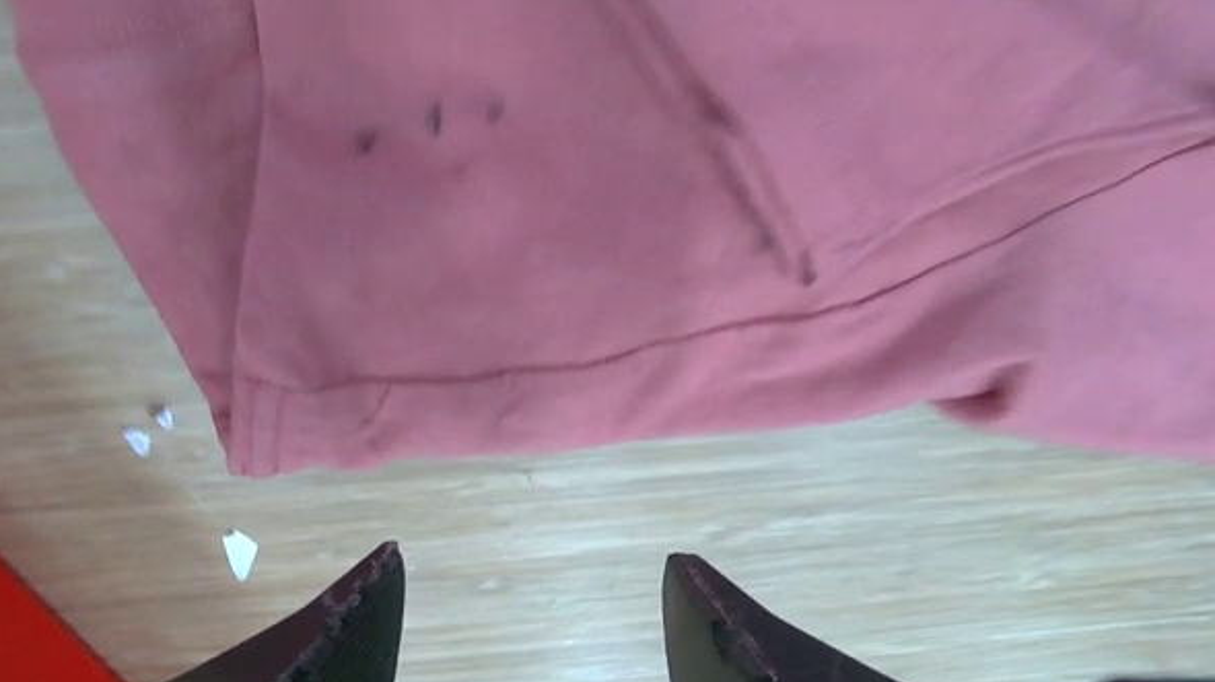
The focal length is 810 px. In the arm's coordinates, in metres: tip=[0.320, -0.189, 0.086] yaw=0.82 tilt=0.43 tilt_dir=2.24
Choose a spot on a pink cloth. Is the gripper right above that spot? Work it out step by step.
Pink cloth: pixel (435, 211)
Going straight down, the gripper lands at: (523, 416)
Offset right in the image: about -0.020 m
Offset up in the image: about 0.052 m
Image right, in the arm's axes = (cos(yaw), sin(yaw)) = (cos(0.82), sin(0.82)) = (0.682, 0.731)
Image up, in the arm's axes = (-sin(yaw), cos(yaw)) = (-0.731, 0.682)
Move = offset right * image right + offset up * image up = -0.020 * (0.682, 0.731) + 0.052 * (-0.731, 0.682) = (-0.052, 0.021) m
Goal = tip + move = (0.320, -0.189) + (-0.052, 0.021) = (0.268, -0.168) m
Distance to move = sqrt((-0.052)^2 + 0.021^2) = 0.056 m
Lined up (within 0.02 m)? 0.056 >= 0.02, so no
